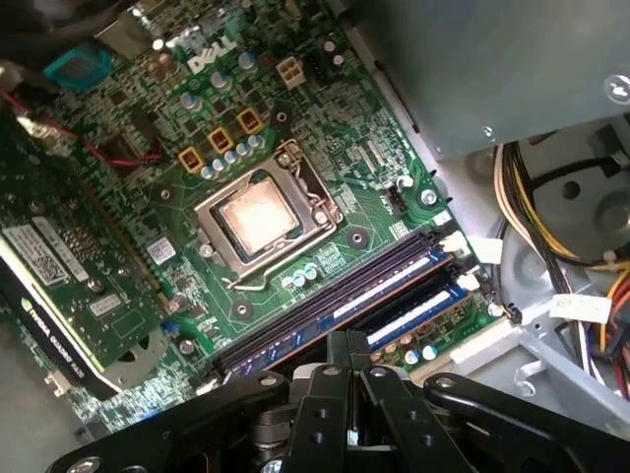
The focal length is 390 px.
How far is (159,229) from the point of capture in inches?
8.35

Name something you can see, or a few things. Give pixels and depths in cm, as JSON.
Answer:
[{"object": "motherboard", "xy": [149, 188], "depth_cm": 20.9}]

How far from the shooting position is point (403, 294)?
0.198 metres

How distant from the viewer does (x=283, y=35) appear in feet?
0.648

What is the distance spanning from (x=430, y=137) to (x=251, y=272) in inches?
4.59

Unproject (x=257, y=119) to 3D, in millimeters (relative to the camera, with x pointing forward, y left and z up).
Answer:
(196, 29, 61)

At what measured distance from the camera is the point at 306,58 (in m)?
0.198

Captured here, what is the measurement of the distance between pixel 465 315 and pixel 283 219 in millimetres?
113

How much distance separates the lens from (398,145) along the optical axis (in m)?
0.203

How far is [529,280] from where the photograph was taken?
222mm

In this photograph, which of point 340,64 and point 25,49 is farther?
point 340,64

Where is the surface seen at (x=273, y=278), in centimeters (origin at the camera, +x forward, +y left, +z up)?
(21.4, 2.3, -2.1)

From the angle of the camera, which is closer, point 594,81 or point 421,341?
point 594,81

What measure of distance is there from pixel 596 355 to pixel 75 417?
0.291 m

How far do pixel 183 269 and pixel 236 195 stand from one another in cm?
5.2

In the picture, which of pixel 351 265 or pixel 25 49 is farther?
pixel 351 265

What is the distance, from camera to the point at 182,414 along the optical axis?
3.72 inches

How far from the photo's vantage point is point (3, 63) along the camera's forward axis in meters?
0.173
